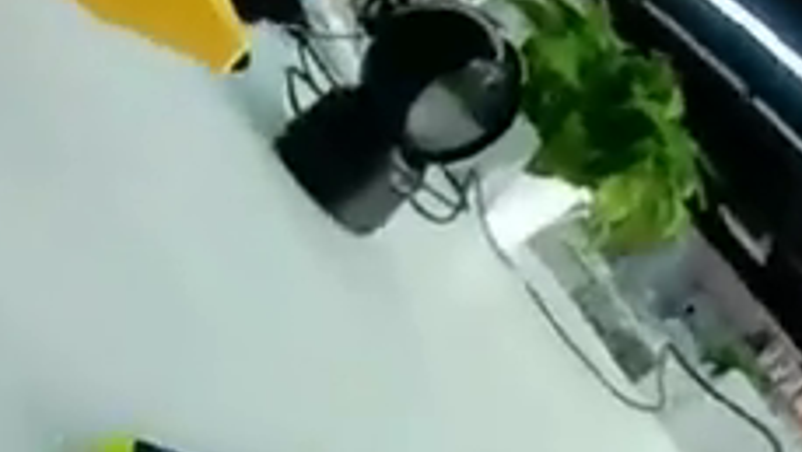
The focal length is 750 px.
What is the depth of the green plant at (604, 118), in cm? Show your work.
Physical size ≈ 16.9 cm
Endpoints: (539, 127), (681, 108)
Size in the image = √((681 - 539)² + (127 - 108)²) = 143 px
Distance = focal length × physical size / size in the image = 750 × 16.9 / 143 = 88.6 cm
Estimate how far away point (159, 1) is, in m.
0.13
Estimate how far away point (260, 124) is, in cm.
40.0
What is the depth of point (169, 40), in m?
0.14
